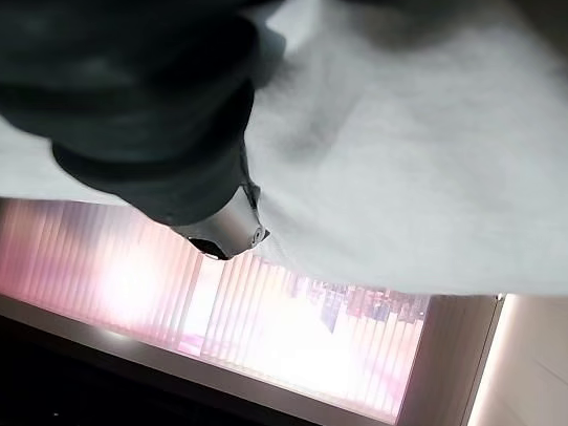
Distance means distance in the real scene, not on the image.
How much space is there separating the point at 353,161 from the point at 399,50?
27 mm

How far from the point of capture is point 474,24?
0.214ft

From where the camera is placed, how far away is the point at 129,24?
0.192 ft

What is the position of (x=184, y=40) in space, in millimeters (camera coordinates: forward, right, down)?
(65, -19, -33)

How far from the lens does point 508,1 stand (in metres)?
0.06

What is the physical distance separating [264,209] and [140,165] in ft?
0.14

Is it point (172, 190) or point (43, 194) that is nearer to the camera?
point (172, 190)

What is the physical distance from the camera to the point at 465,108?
0.07 metres

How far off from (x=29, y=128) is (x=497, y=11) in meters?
0.10

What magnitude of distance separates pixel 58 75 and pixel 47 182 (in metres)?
0.07

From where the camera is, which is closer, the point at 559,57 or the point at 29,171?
the point at 559,57

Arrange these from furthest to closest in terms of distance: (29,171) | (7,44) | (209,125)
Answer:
(29,171), (209,125), (7,44)

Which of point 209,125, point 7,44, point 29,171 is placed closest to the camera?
point 7,44

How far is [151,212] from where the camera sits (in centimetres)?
10.6

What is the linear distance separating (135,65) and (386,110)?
53mm

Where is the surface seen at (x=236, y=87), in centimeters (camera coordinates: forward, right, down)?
(7.9, -1.1, -2.9)

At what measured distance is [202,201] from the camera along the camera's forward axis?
4.09 inches

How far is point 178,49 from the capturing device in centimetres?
6.5

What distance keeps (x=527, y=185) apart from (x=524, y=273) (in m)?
0.03

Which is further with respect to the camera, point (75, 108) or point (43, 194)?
point (43, 194)

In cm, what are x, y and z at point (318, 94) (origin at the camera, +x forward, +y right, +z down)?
(8.0, 0.8, -2.8)

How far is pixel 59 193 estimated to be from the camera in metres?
0.12

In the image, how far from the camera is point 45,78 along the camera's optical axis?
6.4 centimetres
